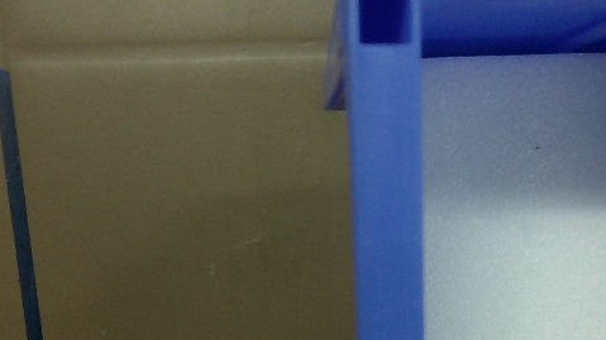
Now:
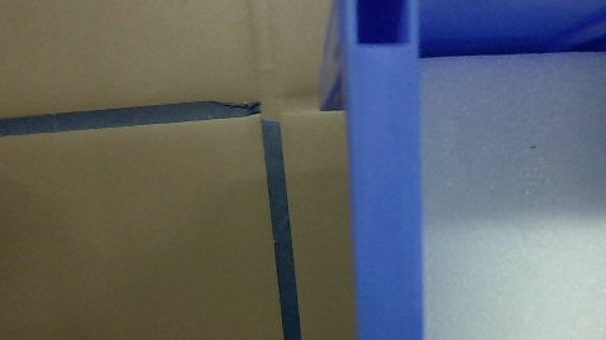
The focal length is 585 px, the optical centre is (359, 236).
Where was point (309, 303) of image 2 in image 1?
[40, 241]
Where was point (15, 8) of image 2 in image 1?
out of view
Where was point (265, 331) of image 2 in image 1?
[1, 265]
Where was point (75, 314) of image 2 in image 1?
out of view
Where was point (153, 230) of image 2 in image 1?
out of view
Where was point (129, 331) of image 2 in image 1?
out of view
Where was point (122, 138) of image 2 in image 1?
out of view
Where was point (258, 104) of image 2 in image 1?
out of view
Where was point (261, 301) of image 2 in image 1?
out of view
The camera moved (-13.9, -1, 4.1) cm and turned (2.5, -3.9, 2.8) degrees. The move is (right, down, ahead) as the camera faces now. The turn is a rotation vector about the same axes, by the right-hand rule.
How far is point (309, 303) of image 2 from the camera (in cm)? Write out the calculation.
In image 1: (40, 241)
Lens distortion: small
Corrected for the turn = (40, 241) rotated by (-2.5, 3.9, -2.8) degrees = (91, 280)
Disparity in x = 91 − 309 = -218 px
Pixels from centre = 91 − 359 = -268 px
Depth = (focal length × move right − pixels from centre × move ahead) / disparity = (585 × (-13.9) − (-268) × 4.1) / (-218) = (-8131.5 − (-1098.8)) / (-218) = -7032.7 / (-218) = 32.3 cm
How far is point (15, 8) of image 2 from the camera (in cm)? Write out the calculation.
In image 1: out of view, so can't triangulate
Depth ≈ 31.9 cm
